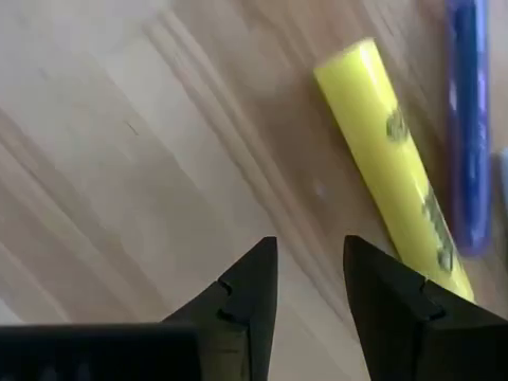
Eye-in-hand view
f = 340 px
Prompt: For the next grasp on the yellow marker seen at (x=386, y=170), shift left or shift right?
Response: right

